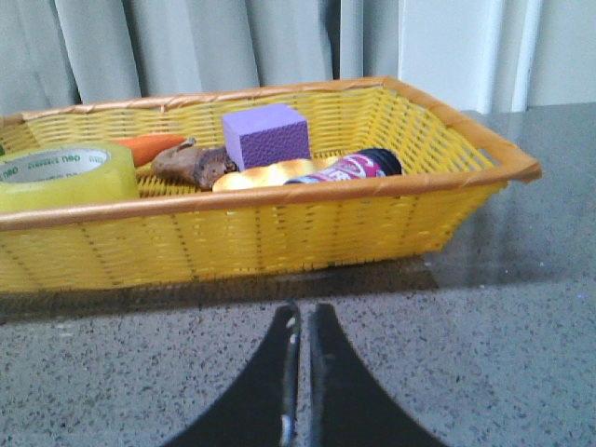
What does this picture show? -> A basket holding several assorted items sits on a speckled surface, with a pale curtain-like backdrop behind it and dark gripper parts in front.
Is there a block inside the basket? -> Yes, there is a block inside the basket.
Need depth of the spot at pixel (210, 115) from the camera. Use mm. Just the number. -> 468
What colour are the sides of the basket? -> The sides of the basket are yellow.
What is the depth value of the purple block seen at (265, 136)? Use mm. Just the number. -> 365
